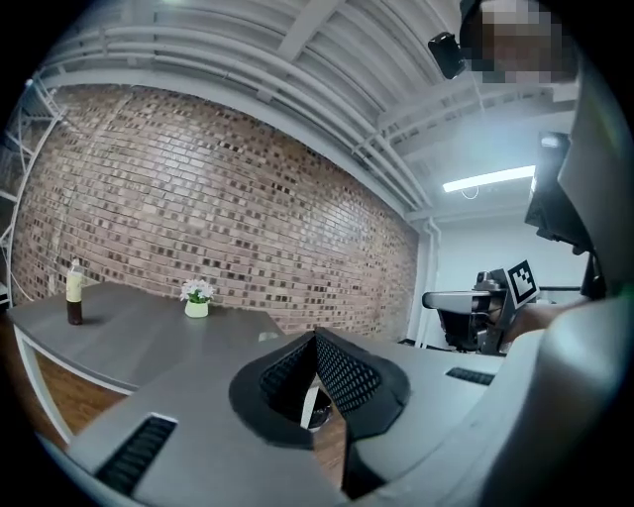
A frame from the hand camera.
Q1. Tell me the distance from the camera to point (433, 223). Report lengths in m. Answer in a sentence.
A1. The depth is 2.180 meters.

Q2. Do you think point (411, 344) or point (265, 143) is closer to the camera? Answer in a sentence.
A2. It's point (265, 143).

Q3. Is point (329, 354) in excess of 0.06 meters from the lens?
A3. Yes

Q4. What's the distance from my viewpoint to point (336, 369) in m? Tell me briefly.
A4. Close to 0.074 meters.

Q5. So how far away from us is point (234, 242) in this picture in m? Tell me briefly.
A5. 0.986 meters or so.

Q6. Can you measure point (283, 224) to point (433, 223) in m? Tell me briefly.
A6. Approximately 2.507 meters.

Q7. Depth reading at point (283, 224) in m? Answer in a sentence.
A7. I'd say 1.206 meters.

